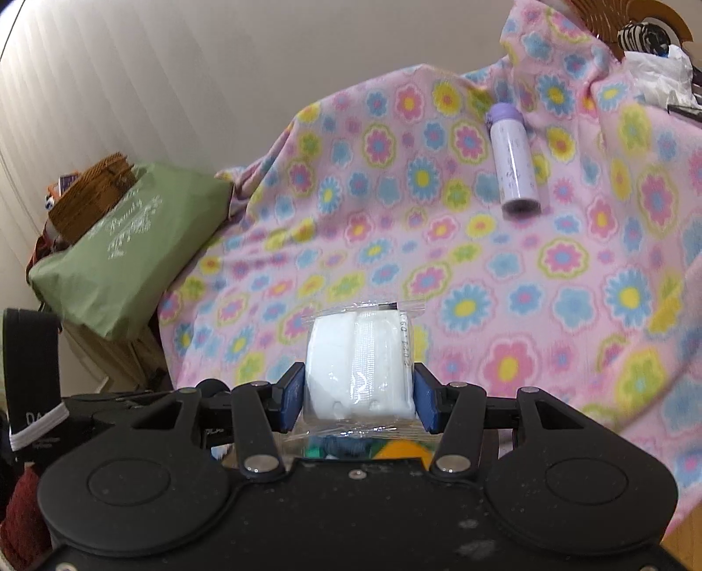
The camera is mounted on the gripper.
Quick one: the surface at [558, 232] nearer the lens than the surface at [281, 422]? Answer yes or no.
No.
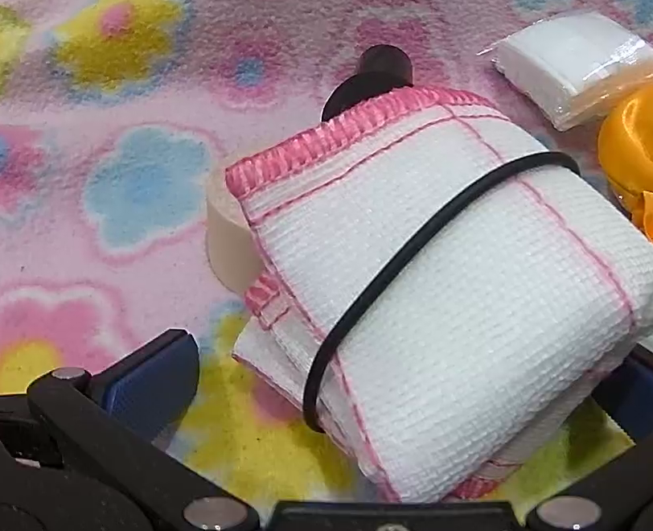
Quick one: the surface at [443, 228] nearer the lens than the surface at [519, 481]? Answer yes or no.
Yes.
